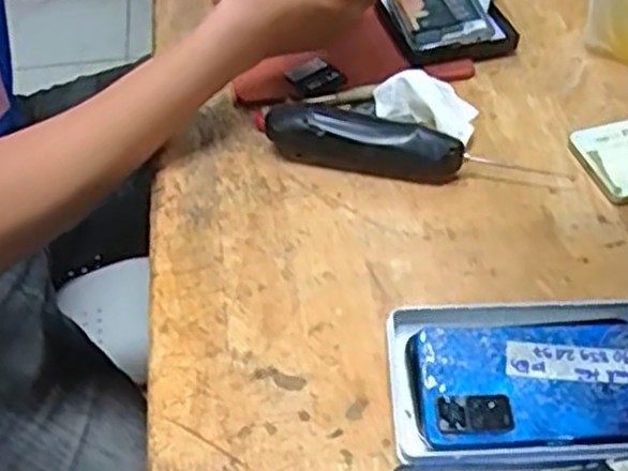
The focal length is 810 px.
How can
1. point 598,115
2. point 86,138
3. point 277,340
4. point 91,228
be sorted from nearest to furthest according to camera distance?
point 277,340 < point 86,138 < point 598,115 < point 91,228

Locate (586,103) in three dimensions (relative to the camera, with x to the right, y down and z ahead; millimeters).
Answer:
(218, -106, 632)

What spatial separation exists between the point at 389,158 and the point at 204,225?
0.137 m

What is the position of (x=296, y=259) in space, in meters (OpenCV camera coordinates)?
(-0.011, 0.016, 0.534)

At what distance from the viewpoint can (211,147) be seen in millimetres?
612

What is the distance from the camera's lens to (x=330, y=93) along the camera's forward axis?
63.6cm

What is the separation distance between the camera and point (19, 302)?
73.2 centimetres

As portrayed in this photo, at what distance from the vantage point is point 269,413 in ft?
1.502

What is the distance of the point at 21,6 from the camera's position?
1.927m

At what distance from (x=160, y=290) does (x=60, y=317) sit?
0.278 meters

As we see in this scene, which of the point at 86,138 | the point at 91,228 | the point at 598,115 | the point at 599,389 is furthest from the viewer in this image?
the point at 91,228

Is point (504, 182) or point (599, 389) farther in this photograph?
point (504, 182)

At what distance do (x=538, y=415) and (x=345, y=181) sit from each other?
23.0cm

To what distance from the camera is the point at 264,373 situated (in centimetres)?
47.4

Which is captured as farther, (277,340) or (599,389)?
(277,340)

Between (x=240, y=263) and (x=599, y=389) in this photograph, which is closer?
(x=599, y=389)

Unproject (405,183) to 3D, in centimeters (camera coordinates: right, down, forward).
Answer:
(6.6, -3.7, 57.9)

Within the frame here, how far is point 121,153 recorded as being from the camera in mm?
564

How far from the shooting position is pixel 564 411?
428mm

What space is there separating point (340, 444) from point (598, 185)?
0.268m

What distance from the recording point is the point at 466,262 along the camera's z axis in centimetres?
52.6

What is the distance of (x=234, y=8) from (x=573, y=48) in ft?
0.984
